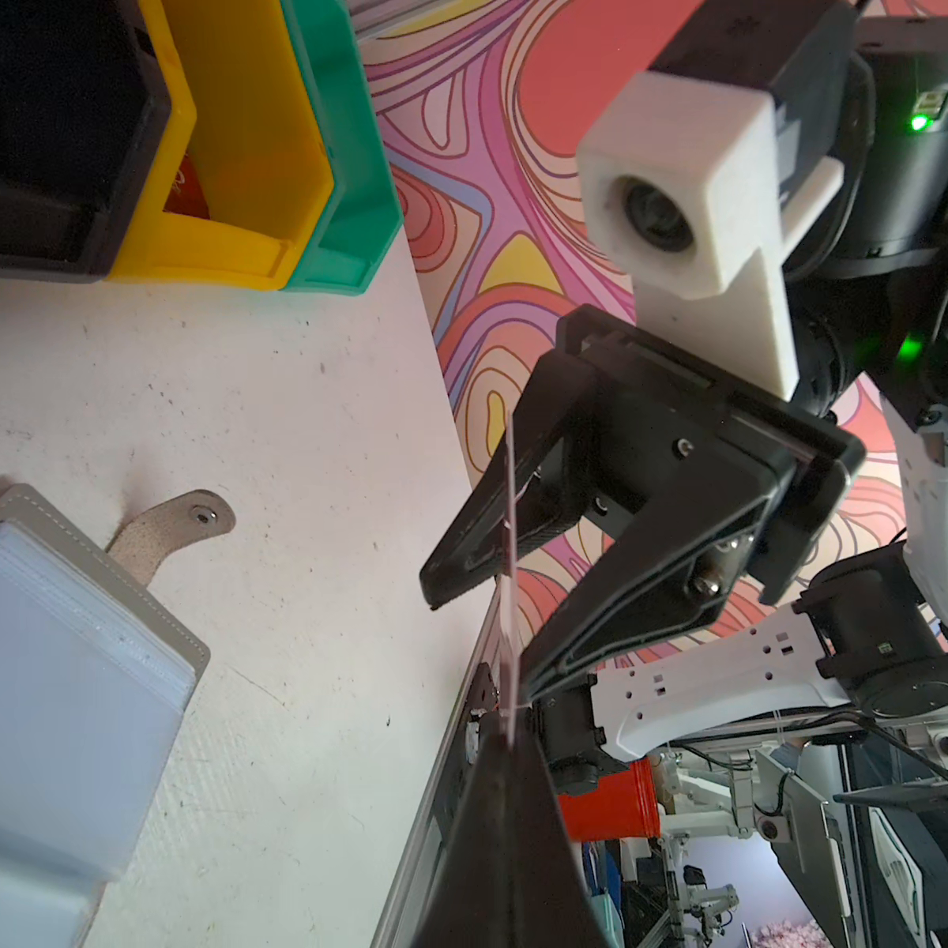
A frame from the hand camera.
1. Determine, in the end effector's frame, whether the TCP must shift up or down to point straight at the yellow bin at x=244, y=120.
Up.
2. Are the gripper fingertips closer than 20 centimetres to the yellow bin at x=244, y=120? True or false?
False.
